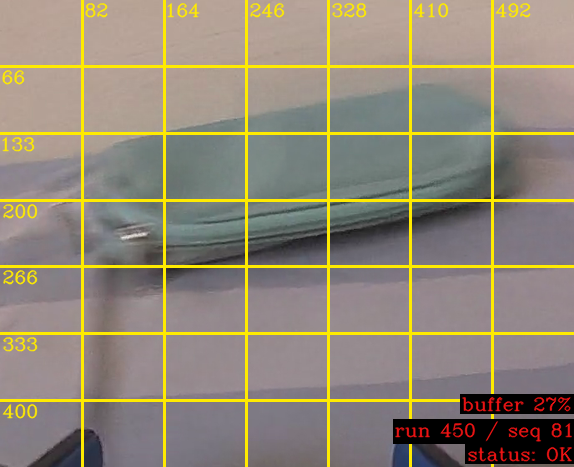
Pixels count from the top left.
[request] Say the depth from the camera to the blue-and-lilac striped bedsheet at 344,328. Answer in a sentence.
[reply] The blue-and-lilac striped bedsheet at 344,328 sits about 229 mm away.
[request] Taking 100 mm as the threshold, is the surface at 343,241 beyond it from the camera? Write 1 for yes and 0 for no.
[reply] 1
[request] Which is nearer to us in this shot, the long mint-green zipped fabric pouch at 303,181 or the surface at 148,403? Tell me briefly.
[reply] The surface at 148,403, by the look of it.
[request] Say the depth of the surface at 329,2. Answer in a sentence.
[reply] That's 379 mm.
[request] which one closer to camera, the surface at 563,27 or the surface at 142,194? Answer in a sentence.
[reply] The surface at 142,194 is the nearer one.
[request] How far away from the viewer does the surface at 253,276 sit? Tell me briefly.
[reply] Looks like 260 mm.
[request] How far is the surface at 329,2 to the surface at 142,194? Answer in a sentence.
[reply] My estimate is 199 mm.
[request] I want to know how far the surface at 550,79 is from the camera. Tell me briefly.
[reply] Estimated at 416 mm.
